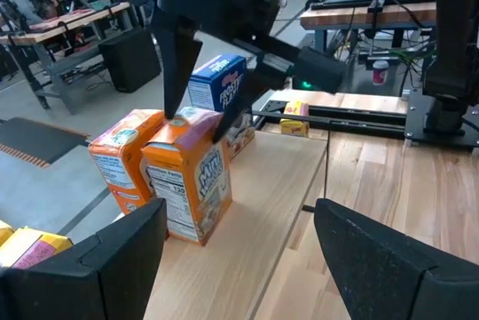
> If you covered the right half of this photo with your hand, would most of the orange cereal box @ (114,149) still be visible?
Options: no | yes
yes
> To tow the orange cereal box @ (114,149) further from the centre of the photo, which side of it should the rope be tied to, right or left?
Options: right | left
left
